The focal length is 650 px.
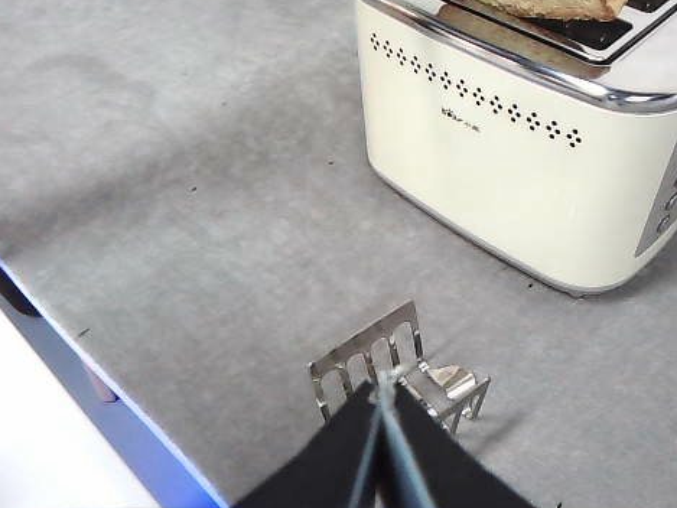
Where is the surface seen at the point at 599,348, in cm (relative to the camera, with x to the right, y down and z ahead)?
(18.0, 6.5, 43.7)

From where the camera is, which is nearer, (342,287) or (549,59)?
(549,59)

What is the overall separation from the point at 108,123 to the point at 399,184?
0.304 m

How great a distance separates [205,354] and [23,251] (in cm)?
19.3

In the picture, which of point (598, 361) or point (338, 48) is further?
point (338, 48)

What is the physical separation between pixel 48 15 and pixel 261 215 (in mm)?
444

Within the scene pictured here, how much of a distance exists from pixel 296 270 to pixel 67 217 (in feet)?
0.686

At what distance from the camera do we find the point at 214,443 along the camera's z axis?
1.382 feet

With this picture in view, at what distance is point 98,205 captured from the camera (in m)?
0.578

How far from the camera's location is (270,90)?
26.33 inches

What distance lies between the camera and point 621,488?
1.225ft

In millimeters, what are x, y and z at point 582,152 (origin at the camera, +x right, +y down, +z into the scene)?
(139, -58, 364)

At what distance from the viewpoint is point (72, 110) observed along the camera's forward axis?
2.208 feet

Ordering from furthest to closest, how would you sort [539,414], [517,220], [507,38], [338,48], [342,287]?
[338,48]
[342,287]
[517,220]
[539,414]
[507,38]

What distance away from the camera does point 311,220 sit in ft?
1.786

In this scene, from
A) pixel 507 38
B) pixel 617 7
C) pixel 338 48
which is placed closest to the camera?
pixel 617 7

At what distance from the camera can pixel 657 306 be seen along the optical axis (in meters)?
0.454

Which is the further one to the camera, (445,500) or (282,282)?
(282,282)

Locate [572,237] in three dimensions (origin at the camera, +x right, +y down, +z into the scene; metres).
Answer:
(0.152, -0.011, 0.413)

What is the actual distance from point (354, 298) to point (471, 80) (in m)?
0.181

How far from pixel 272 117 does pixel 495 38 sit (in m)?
0.308

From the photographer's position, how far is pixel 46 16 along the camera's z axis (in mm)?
799

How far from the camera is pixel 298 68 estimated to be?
0.690 meters
